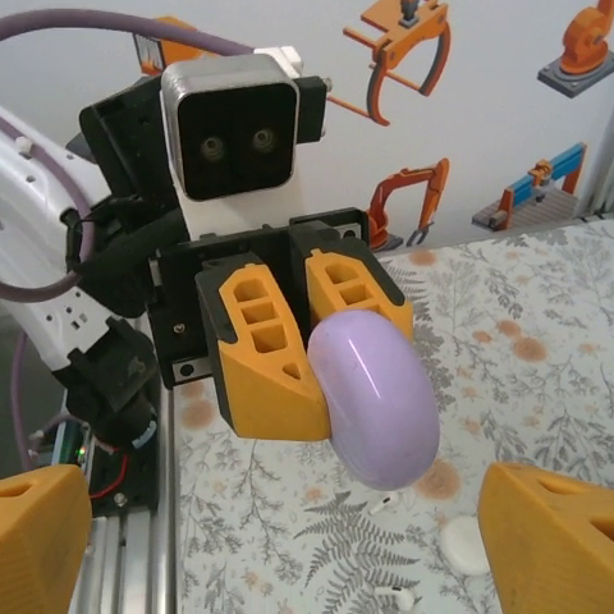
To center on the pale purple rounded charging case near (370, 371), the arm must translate right.
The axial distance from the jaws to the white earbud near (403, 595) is 0.195 meters.
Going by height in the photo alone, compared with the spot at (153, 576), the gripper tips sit higher.
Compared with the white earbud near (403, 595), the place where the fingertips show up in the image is higher.
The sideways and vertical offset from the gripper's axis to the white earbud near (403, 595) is 0.100 meters to the right and 0.324 meters down.
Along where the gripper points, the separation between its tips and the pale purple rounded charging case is 0.034 meters.
